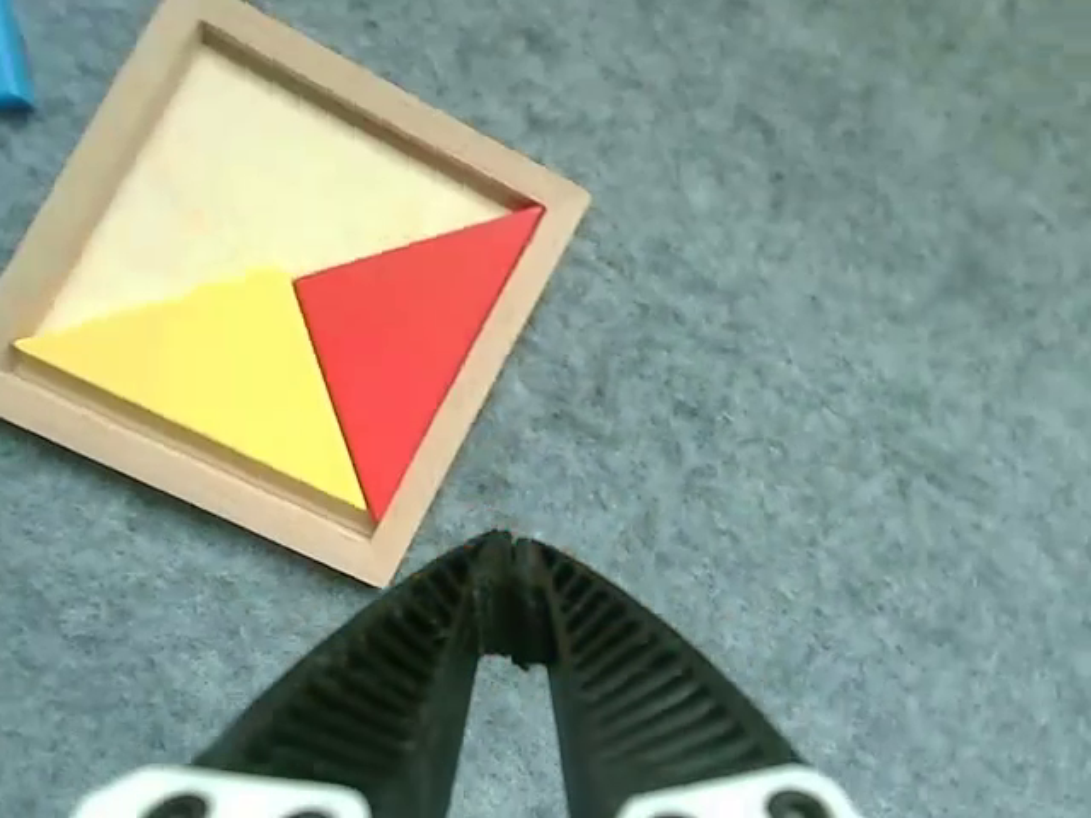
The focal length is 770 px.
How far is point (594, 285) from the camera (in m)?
0.220
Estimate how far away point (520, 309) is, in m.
0.208
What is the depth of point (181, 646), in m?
0.204
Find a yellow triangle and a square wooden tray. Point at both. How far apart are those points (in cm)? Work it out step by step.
Yellow triangle: at (217, 358), depth ≈ 19.8 cm
Square wooden tray: at (222, 43), depth ≈ 20.3 cm
Gap across the image ≈ 8.3 cm
Depth gap = 20.3 − 19.8 = 0.5 cm
Straight-line distance = √(gap across the image² + depth gap²) = √(8.3² + 0.5²) = 8.3 cm
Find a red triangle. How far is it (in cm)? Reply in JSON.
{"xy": [396, 316], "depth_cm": 20.3}
